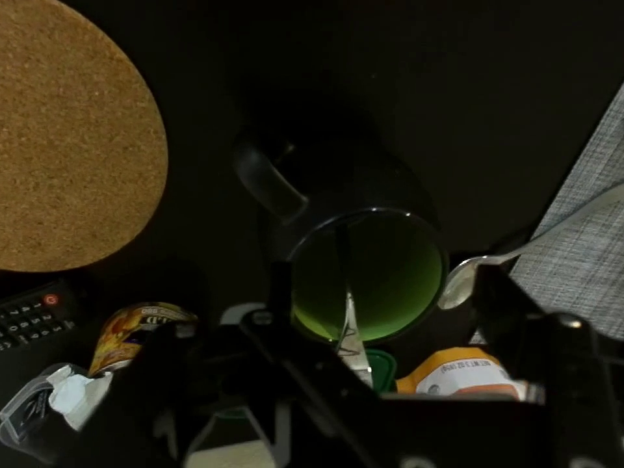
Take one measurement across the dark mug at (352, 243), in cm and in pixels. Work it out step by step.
True span ≈ 12.1 cm
Edge pixels: (318, 142), (385, 337)
Span in pixels = √((385 - 318)² + (337 - 142)²) = 206 px
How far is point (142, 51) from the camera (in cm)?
27.1
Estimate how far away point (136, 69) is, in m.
0.273
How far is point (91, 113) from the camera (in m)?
0.281
